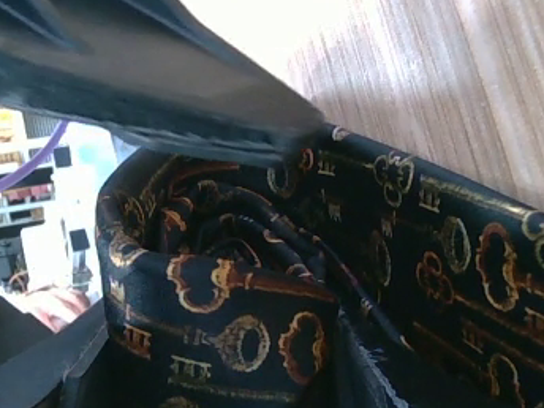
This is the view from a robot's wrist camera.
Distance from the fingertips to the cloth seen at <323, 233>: 1 inch.
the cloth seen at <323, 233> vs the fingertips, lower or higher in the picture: Higher.
